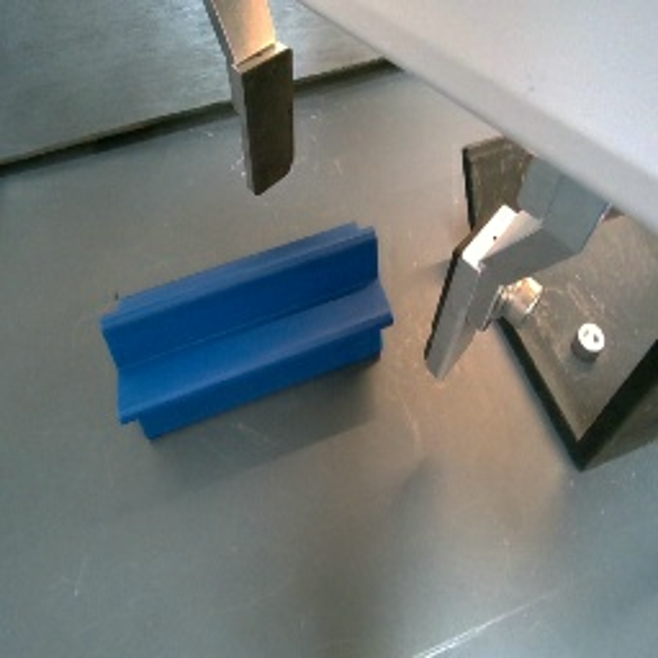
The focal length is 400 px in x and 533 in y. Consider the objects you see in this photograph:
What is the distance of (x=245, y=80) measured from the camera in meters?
0.14

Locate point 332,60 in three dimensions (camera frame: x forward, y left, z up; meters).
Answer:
(0.267, -0.008, 0.136)

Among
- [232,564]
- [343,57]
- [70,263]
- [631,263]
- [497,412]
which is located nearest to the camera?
[232,564]

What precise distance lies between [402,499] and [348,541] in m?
0.02

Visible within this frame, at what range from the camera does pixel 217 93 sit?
25.8cm

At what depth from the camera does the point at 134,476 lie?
15.3 cm

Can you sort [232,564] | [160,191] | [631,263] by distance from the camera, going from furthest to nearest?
[160,191]
[631,263]
[232,564]

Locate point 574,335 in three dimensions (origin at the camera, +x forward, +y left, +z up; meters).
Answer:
(0.164, -0.104, -0.001)

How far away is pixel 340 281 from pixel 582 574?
109 millimetres

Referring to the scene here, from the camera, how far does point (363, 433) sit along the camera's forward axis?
0.516 feet

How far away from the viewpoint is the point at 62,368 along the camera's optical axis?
0.586 feet

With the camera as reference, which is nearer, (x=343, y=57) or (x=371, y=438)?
(x=371, y=438)

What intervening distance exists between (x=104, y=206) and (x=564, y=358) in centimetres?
24.2

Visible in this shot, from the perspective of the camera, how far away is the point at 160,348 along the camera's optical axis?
144 millimetres

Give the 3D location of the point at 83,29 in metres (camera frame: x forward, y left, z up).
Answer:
(0.243, 0.145, 0.139)

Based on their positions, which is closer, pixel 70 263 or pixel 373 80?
pixel 70 263

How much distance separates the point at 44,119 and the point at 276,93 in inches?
7.11

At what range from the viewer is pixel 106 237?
21.8cm

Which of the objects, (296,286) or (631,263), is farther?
(631,263)

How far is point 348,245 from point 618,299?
0.12 metres

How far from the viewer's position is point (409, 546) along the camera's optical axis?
5.39 inches

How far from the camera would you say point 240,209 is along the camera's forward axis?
222 mm
